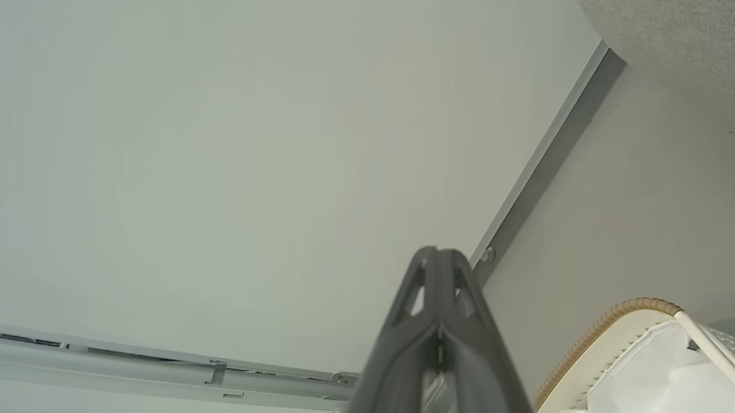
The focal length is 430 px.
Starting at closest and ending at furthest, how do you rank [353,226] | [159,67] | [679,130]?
[679,130] → [159,67] → [353,226]

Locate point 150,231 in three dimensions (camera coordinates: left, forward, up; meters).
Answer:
(0.371, 0.786, -0.044)

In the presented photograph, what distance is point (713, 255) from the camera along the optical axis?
0.462 m

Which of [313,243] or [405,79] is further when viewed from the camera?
[313,243]

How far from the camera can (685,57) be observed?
256 millimetres

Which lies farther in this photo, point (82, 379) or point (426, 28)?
point (82, 379)

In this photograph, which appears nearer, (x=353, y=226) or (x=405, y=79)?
(x=405, y=79)

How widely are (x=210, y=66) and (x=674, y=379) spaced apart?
71.4 centimetres

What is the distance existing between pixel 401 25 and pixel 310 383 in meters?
0.775

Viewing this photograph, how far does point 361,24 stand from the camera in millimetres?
643

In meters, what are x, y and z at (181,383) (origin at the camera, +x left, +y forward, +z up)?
(0.383, 0.892, -0.365)

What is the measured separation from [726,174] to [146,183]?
0.843 metres

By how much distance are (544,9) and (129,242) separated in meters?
0.777

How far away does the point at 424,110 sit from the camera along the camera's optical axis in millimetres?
698

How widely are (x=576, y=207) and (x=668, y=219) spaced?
199 millimetres

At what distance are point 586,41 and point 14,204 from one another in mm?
931

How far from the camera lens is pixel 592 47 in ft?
2.145

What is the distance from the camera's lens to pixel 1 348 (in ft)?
2.561

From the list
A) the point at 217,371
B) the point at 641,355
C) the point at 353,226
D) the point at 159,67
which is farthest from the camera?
the point at 217,371

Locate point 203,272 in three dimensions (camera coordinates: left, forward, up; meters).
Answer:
(0.304, 0.833, -0.124)

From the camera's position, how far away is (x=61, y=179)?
0.725 metres

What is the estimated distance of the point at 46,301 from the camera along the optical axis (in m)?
0.838

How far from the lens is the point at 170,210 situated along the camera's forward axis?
76.9cm
